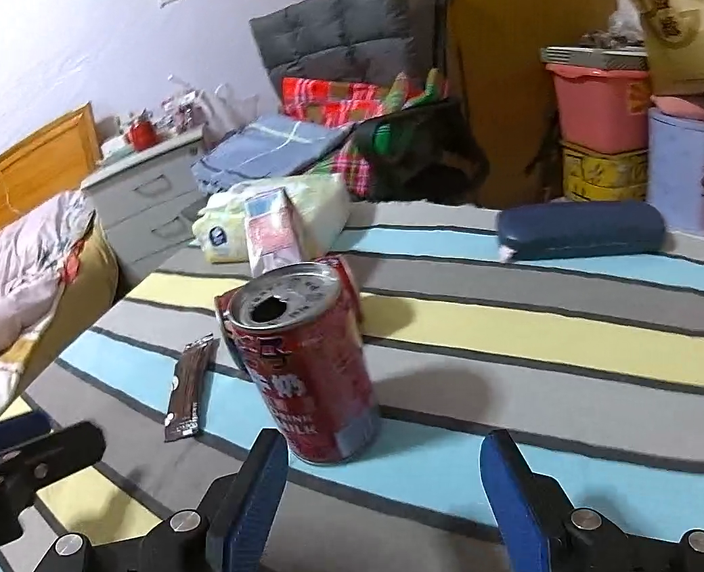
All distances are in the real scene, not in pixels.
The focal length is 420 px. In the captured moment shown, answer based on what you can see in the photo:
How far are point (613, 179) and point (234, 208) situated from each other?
843 mm

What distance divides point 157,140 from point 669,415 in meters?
1.300

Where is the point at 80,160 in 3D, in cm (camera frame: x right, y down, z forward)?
(-99.6, -49.1, 125.2)

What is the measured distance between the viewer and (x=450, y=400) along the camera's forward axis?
0.202 meters

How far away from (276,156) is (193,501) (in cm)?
71.9

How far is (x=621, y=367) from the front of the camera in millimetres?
190

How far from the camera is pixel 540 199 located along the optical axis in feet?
3.344

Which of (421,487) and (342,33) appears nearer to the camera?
(421,487)

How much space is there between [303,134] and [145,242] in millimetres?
615

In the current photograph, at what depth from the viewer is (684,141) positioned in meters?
0.611

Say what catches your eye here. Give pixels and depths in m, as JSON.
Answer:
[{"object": "upright red can", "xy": [309, 361], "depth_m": 0.156}]

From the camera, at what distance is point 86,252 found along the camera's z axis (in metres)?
1.004

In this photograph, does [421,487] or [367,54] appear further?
[367,54]

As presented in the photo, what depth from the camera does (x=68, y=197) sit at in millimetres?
1096

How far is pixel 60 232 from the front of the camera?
1023 mm

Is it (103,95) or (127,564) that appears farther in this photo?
(103,95)

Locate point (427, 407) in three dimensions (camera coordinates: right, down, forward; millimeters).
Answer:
(38, 61, 202)

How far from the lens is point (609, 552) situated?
2.13 inches
